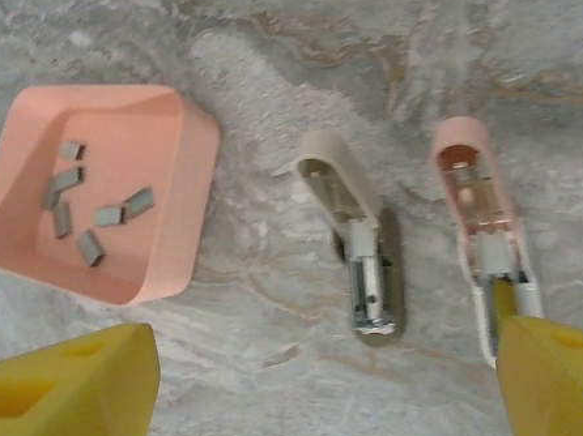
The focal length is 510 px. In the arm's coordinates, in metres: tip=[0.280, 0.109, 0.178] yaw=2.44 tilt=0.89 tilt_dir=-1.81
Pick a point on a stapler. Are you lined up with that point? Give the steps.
Stapler: at (496, 263)
Spot straight below the gripper: (504, 327)
Offset right in the image ≈ 0.004 m
Offset up in the image ≈ 0.026 m
Image right, in the arm's axes = (cos(yaw), sin(yaw)) = (cos(2.44), sin(2.44)) = (-0.764, 0.645)
Image up, in the arm's axes = (-sin(yaw), cos(yaw)) = (-0.645, -0.764)
Move = offset right · image right + offset up · image up = 0.004 · (-0.764, 0.645) + 0.026 · (-0.645, -0.764) = (-0.020, -0.017) m
Goal = tip + move = (0.280, 0.109) + (-0.020, -0.017) = (0.260, 0.092) m
Length of the move = √((-0.020)² + (-0.017)²) = 0.026 m
Lined up (within 0.02 m)? 0.026 ≥ 0.02, so no
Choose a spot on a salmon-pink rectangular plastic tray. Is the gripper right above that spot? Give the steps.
Salmon-pink rectangular plastic tray: at (147, 139)
Spot straight below the gripper: (504, 327)
Offset right in the image ≈ -0.227 m
Offset up in the image ≈ 0.130 m
Image right, in the arm's axes = (cos(yaw), sin(yaw)) = (cos(2.44), sin(2.44)) = (-0.764, 0.645)
Image up, in the arm's axes = (-sin(yaw), cos(yaw)) = (-0.645, -0.764)
Move = offset right · image right + offset up · image up = -0.227 · (-0.764, 0.645) + 0.130 · (-0.645, -0.764) = (0.090, -0.246) m
Goal = tip + move = (0.280, 0.109) + (0.090, -0.246) = (0.370, -0.137) m
Length of the move = √(0.090² + (-0.246)²) = 0.262 m
Lined up (within 0.02 m)? 0.262 ≥ 0.02, so no
